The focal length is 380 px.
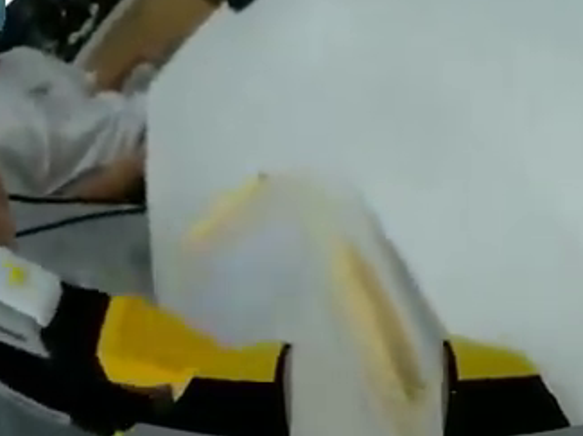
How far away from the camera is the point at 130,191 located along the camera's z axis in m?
0.685

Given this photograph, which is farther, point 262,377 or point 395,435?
point 395,435

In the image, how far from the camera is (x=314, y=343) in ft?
0.712

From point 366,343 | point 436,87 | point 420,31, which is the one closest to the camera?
point 366,343

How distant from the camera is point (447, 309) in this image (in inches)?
6.83

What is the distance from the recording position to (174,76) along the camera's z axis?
51.0 cm

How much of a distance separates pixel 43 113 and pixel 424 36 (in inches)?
28.25

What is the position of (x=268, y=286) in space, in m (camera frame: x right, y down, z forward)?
(-0.017, 0.046, 0.255)

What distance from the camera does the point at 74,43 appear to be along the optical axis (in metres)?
1.810

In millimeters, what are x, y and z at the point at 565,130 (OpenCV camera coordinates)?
(141, -42, 156)

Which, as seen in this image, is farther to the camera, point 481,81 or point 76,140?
point 76,140

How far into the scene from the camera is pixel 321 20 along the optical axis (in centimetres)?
32.6

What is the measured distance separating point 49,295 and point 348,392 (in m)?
0.155

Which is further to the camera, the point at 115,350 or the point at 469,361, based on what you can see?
the point at 115,350

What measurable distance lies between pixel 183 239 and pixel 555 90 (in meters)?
0.314

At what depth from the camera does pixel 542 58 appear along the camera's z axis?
17.4 centimetres

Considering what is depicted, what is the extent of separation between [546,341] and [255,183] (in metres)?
0.230

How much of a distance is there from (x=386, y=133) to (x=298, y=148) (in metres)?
0.073

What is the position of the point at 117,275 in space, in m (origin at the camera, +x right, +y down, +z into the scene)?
(-0.183, 0.064, 0.365)

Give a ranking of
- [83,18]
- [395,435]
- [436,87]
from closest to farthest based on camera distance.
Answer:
1. [395,435]
2. [436,87]
3. [83,18]

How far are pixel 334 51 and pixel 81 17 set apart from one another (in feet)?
7.933

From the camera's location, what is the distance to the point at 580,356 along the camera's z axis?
0.405 ft

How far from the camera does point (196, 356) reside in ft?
0.410
